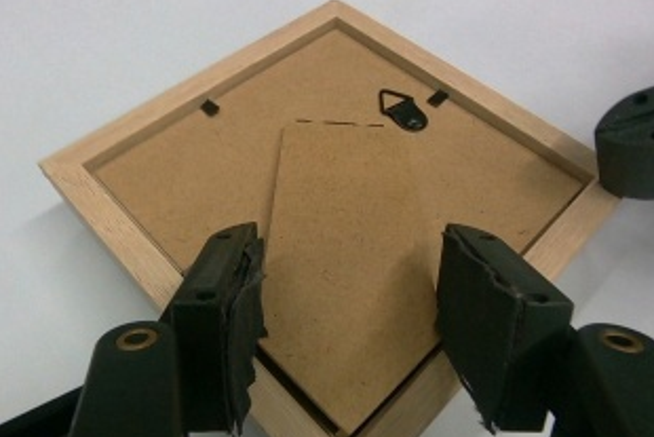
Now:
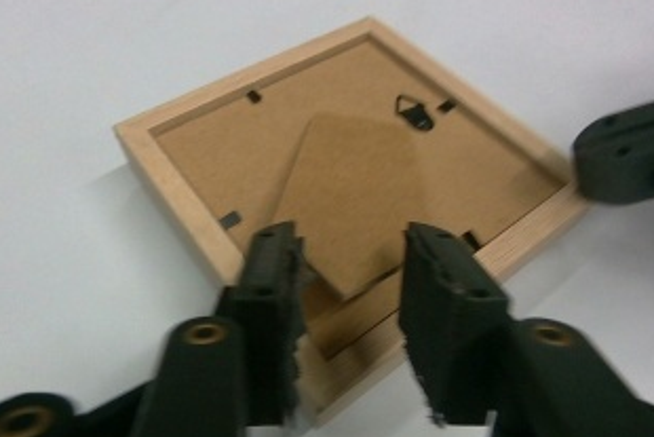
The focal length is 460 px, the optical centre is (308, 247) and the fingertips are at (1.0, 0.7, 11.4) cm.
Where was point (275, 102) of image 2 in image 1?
[236, 112]
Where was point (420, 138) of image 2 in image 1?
[414, 139]
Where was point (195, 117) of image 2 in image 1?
[140, 141]
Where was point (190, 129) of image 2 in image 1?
[136, 157]
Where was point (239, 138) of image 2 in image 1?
[197, 162]
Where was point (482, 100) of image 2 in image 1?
[477, 87]
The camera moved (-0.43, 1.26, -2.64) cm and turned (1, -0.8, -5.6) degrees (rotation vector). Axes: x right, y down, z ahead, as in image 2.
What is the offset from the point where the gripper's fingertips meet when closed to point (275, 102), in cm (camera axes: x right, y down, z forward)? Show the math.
Match in image 1: (236, 112)
Lens distortion: small
Corrected for the turn = (236, 112) rotated by (-1, 0.8, 5.6) degrees = (256, 115)
Parallax in x = 256 − 275 = -19 px
Pixels from centre = 256 − 308 = -52 px
Depth = (focal length × move right − pixels from centre × move ahead) ÷ parallax = (460 × (-0.43) − (-52) × (-2.64)) ÷ (-19) = (-197.8 − 137.28) ÷ (-19) = -335.08 ÷ (-19) = 17.6 cm
Right of the camera = (x − centre x) × depth ÷ focal length = (275 − 308) × 17.6 ÷ 460 = -1.3 cm
Down from the camera = (y − centre y) × depth ÷ focal length = (102 − 247) × 17.6 ÷ 460 = -5.5 cm
From the fingertips = (right, down, depth) − fingertips = (-1.3, -5.5, 17.6) − (1.0, 0.7, 11.4) = (-2.3, -6.2, 6.2) cm
If I closed now, would that point be between the fingertips? no
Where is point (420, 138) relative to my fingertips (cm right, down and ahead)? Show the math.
Match in image 1: (414, 139)
Lens distortion: small
Corrected for the turn = (414, 139) rotated by (-1, 0.8, 5.6) degrees = (430, 158)
Parallax in y = 158 − 138 = 20 px
Pixels from centre = 158 − 247 = -89 px
Depth = (focal length × move down − pixels from centre × move ahead) ÷ parallax = (460 × 1.26 − (-89) × (-2.64)) ÷ 20 = (579.6 − 234.96) ÷ 20 = 344.64 ÷ 20 = 17.2 cm
Right of the camera = (x − centre x) × depth ÷ focal length = (420 − 308) × 17.2 ÷ 460 = 4.2 cm
Down from the camera = (y − centre y) × depth ÷ focal length = (138 − 247) × 17.2 ÷ 460 = -4.1 cm
From the fingertips = (right, down, depth) − fingertips = (4.2, -4.1, 17.2) − (1.0, 0.7, 11.4) = (3.2, -4.8, 5.8) cm
If I closed now, would that point be between the fingertips? no
